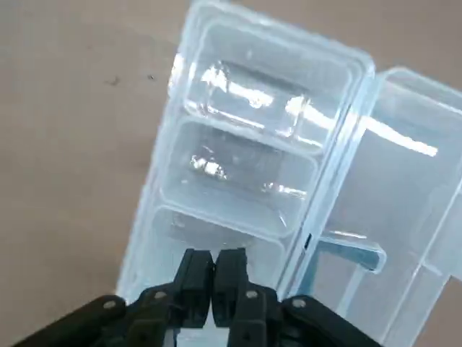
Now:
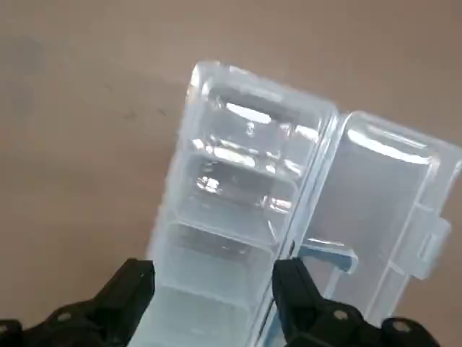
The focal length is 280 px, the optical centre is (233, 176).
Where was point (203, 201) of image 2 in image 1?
[198, 185]
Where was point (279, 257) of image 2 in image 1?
[291, 252]
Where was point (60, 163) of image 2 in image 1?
[29, 138]
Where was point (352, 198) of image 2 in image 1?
[373, 184]
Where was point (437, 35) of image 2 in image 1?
out of view
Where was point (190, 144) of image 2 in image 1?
[182, 106]
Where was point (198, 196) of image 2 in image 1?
[191, 180]
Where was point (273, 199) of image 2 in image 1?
[280, 185]
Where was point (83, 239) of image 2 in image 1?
[57, 229]
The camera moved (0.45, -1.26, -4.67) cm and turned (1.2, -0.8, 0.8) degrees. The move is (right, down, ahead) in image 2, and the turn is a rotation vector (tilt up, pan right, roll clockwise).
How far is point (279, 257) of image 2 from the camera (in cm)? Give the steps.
Same point in image 1: (291, 252)
Lens distortion: small
With the camera's turn undone = (291, 252) rotated by (-1.2, 0.8, -0.8) degrees = (297, 258)
Parallax in x = 297 − 279 = 18 px
Pixels from centre = 297 − 233 = 64 px
Depth = (focal length × move right − pixels from centre × move ahead) / parallax = (280 × 0.45 − 64 × (-4.67)) / 18 = (126 − (-298.88)) / 18 = 424.88 / 18 = 23.6 cm
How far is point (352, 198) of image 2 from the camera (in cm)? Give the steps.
Same point in image 1: (373, 184)
Lens distortion: small
With the camera's turn undone = (373, 184) rotated by (-1.2, 0.8, -0.8) degrees = (378, 188)
Parallax in x = 378 − 352 = 26 px
Pixels from centre = 378 − 233 = 145 px
Depth = (focal length × move right − pixels from centre × move ahead) / parallax = (280 × 0.45 − 145 × (-4.67)) / 26 = (126 − (-677.15)) / 26 = 803.15 / 26 = 30.9 cm
